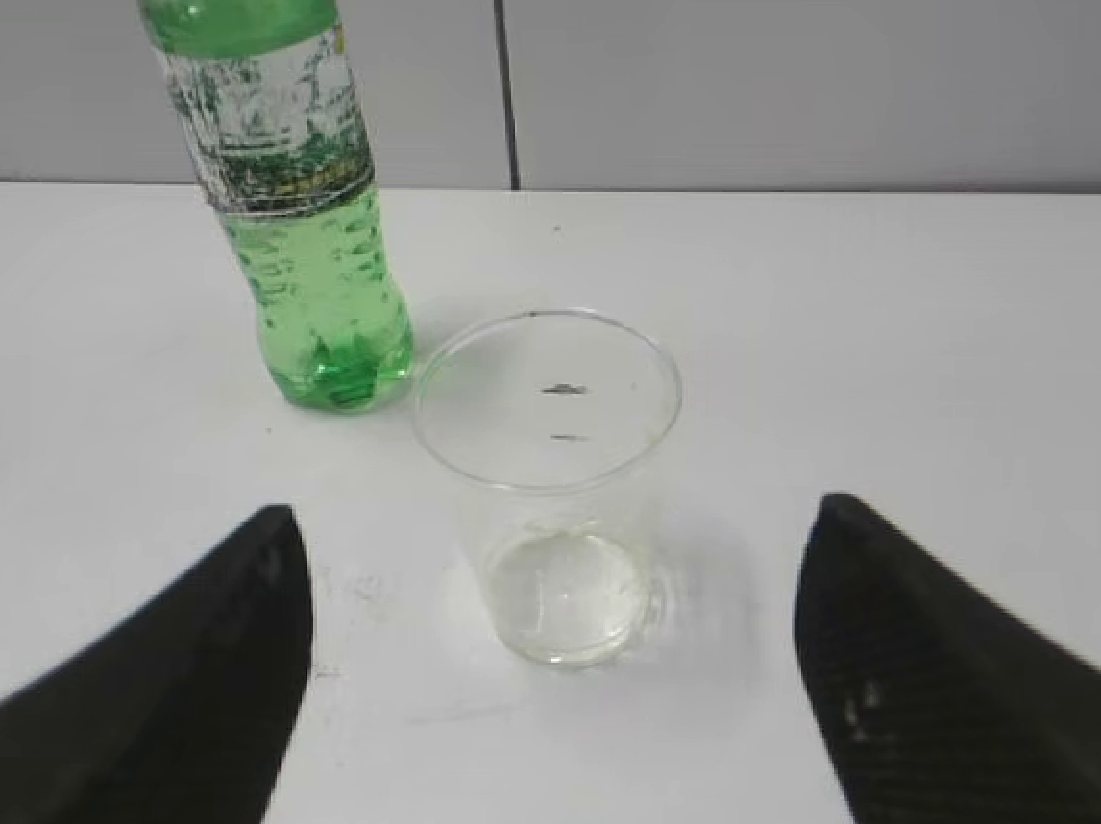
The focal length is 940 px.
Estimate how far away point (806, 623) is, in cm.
12.1
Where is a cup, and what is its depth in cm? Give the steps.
Position in the image: (544, 408)
Edges: (509, 646), (561, 310)
Size in pixels = √((561 - 509)² + (646 - 310)²) = 340 px
True size ≈ 10.5 cm
Distance from the camera = focal length · true size / size in pixels = 940 · 10.5 / 340 = 29.0 cm
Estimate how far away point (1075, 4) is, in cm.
41.7
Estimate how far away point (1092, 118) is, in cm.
45.0
